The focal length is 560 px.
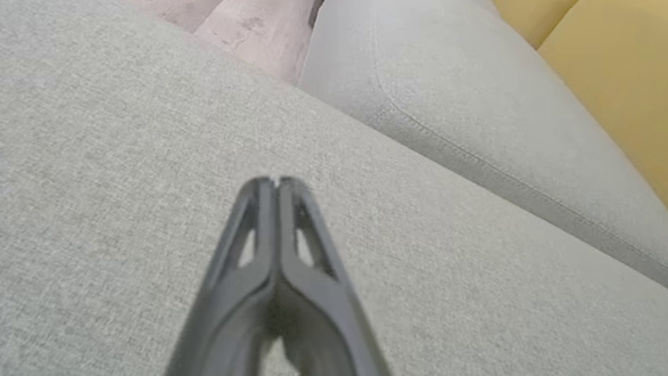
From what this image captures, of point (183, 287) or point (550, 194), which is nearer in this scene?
point (183, 287)

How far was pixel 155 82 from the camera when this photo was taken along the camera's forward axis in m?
0.31

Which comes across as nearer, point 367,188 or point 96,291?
point 96,291

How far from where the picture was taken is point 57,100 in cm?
25.2

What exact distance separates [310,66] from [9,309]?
36.46 inches

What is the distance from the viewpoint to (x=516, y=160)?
2.283 feet

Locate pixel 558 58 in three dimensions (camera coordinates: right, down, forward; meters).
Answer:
(0.600, -0.351, 1.545)

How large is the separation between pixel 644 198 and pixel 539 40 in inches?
38.85

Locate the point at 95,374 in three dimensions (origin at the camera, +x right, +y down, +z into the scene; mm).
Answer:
(-74, 58, 169)

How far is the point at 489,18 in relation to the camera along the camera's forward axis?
1.40 metres

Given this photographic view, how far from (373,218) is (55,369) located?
196mm

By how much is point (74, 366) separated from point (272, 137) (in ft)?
0.63

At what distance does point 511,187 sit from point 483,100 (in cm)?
13.4

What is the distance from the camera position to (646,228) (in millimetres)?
765

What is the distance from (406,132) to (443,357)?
0.41 m

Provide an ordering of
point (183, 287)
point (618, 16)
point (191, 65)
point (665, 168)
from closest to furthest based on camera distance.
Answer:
1. point (183, 287)
2. point (191, 65)
3. point (665, 168)
4. point (618, 16)

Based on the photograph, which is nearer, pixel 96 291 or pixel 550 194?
pixel 96 291

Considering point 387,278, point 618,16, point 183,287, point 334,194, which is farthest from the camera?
point 618,16

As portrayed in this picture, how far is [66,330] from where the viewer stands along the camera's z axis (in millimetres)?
173

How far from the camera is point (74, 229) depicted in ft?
0.66

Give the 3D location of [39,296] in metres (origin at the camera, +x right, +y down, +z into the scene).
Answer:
(-0.097, 0.036, 0.175)

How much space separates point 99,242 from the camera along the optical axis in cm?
20.4

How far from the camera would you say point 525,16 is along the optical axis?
1779mm
